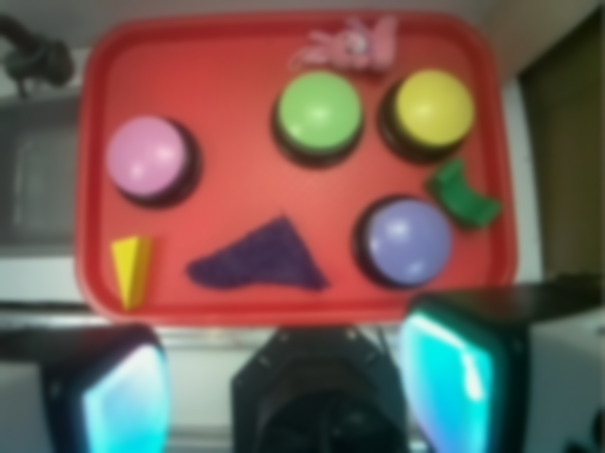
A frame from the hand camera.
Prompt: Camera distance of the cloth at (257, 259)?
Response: Roughly 28.5 cm.

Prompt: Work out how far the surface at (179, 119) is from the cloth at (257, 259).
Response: Roughly 15.8 cm.

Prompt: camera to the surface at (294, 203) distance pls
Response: Roughly 29.8 cm.

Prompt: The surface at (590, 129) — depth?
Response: Roughly 25.6 cm.

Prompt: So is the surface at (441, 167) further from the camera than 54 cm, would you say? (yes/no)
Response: No.

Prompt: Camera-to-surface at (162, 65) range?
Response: Roughly 30.5 cm.

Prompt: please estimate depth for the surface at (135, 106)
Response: Roughly 30.1 cm.

